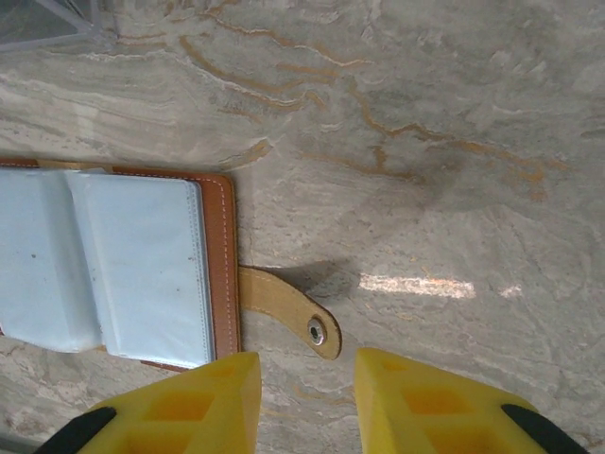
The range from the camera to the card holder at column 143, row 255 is 0.162 m.
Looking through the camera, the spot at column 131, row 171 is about 0.164 m away.
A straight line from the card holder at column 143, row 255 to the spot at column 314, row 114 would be 0.096 m long.
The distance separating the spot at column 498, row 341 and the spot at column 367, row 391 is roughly 0.094 m.
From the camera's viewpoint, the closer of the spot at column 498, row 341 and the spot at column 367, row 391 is the spot at column 367, row 391.
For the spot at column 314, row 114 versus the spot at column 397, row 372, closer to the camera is the spot at column 397, row 372.
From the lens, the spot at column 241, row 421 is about 0.071 m away.
